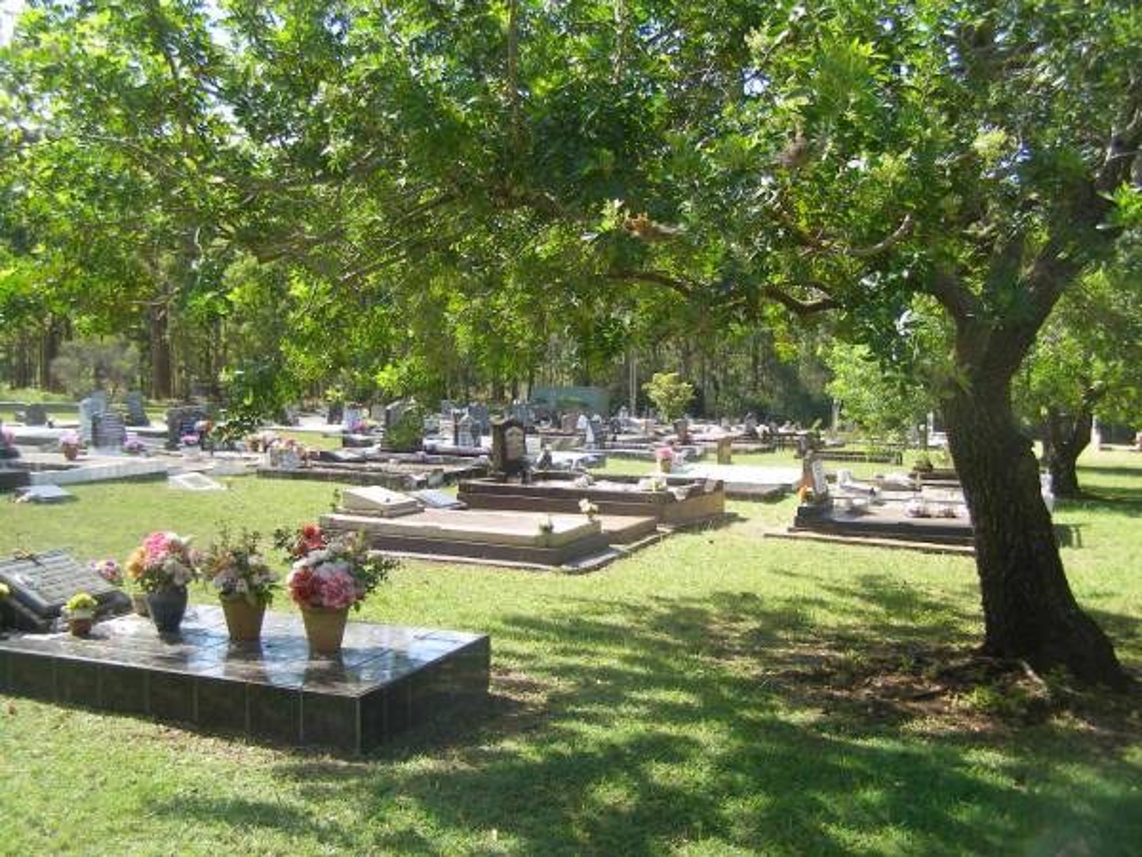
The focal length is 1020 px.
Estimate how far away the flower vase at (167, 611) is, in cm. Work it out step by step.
Endpoints: (167, 586), (167, 636)
Physical size ~ 36.4 cm
Size in pixels = 636 - 586 = 50 px
Depth = focal length * physical size / size in pixels = 1020 * 36.4 / 50 = 742.6 cm
